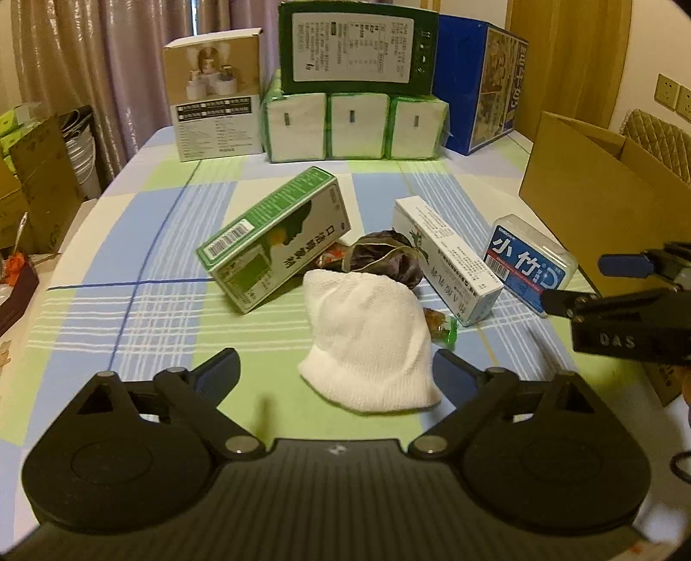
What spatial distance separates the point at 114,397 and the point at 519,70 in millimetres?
752

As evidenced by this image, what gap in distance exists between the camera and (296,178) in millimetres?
241

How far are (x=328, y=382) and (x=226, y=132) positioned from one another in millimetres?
379

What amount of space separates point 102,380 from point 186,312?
174mm

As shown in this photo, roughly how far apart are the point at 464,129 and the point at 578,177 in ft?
0.74

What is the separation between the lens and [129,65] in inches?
37.67

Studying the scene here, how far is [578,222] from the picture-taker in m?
0.28

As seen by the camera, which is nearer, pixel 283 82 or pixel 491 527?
pixel 491 527

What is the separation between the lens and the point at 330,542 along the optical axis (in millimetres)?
36

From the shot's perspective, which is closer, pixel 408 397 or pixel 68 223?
pixel 408 397

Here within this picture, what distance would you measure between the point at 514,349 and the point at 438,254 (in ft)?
0.32

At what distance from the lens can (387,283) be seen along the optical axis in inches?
7.56

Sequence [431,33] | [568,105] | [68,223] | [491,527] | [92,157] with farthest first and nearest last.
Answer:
1. [92,157]
2. [68,223]
3. [568,105]
4. [431,33]
5. [491,527]

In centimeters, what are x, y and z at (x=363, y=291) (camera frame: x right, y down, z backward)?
(1.6, 1.1, -19.0)

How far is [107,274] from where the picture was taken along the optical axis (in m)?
0.26

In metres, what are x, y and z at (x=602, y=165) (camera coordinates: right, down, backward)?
(0.267, -0.109, -0.227)

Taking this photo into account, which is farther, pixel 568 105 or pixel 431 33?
pixel 568 105

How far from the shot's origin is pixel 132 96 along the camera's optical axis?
106.0 cm

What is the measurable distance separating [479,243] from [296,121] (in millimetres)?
270

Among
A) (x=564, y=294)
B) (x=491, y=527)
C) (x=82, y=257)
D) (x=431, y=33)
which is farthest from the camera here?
(x=431, y=33)

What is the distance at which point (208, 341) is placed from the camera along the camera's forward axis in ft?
0.73

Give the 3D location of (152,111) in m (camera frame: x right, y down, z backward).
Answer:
(-0.835, -0.732, -1.154)

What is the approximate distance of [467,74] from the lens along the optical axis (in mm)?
387
